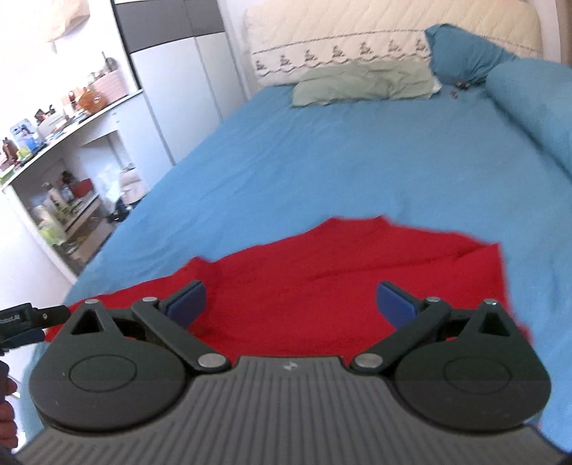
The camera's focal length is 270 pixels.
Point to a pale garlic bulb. Not in view.
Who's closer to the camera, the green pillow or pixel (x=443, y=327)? Pixel (x=443, y=327).
